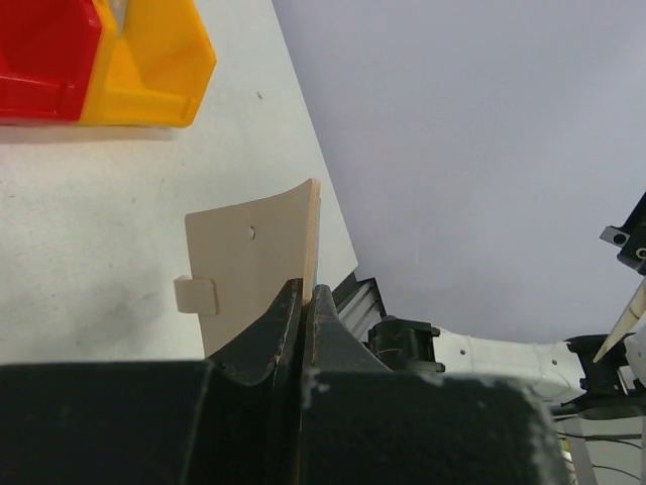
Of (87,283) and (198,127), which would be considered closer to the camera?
(87,283)

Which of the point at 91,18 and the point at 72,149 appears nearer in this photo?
the point at 91,18

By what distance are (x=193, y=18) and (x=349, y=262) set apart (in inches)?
19.53

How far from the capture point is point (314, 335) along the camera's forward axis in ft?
0.30

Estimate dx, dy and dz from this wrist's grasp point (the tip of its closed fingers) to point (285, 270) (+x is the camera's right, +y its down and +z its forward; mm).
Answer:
(-10, -8, 13)

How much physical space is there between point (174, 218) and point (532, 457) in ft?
1.20

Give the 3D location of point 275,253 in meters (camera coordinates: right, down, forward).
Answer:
(-0.019, 0.003, 0.169)

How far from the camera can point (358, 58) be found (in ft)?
2.42

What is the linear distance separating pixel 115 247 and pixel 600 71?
750 mm

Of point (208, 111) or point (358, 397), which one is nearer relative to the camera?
point (358, 397)

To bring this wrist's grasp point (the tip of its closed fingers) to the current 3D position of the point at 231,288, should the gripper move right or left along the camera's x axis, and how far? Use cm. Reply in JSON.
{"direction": "left", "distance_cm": 4.2}

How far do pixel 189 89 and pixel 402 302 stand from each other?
598 mm

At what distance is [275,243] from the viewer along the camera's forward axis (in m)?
0.17

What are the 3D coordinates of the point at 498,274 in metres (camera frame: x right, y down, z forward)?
(0.332, 0.051, 0.740)

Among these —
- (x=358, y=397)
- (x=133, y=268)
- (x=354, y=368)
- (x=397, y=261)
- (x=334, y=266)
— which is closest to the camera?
(x=358, y=397)

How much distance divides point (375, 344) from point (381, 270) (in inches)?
13.01

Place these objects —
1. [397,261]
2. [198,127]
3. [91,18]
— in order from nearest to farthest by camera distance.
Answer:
[91,18] → [198,127] → [397,261]

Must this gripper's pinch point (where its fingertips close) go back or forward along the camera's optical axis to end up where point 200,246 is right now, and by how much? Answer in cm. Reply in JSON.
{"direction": "forward", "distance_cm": 8.1}

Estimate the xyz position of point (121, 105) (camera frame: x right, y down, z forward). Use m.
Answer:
(-0.144, -0.102, 0.284)

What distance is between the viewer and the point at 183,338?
33.5cm

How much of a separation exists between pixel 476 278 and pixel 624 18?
0.47 meters

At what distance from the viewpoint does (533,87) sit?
664mm

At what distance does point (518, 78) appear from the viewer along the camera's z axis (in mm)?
669

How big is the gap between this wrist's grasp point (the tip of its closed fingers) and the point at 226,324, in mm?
85

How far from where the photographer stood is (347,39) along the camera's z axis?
736 millimetres

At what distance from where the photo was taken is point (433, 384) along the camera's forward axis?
0.03 metres

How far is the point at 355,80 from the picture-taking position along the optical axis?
2.447ft
